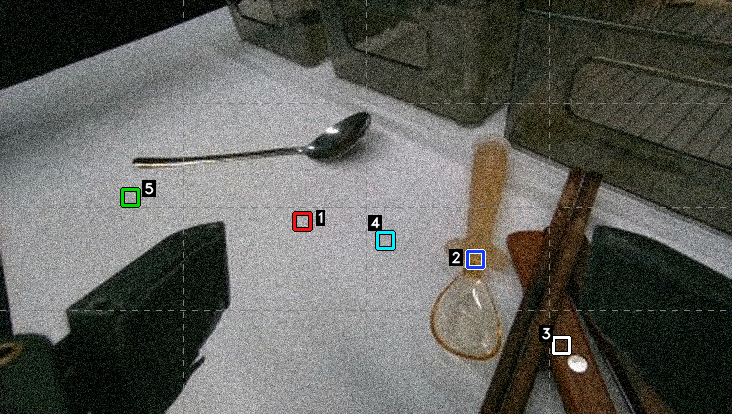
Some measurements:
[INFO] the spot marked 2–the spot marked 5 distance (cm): 23.0
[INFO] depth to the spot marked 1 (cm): 21.0
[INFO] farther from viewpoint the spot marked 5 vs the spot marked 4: spot marked 5
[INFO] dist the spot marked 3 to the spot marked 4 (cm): 8.9
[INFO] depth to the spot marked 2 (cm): 16.4
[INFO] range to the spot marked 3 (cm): 13.1
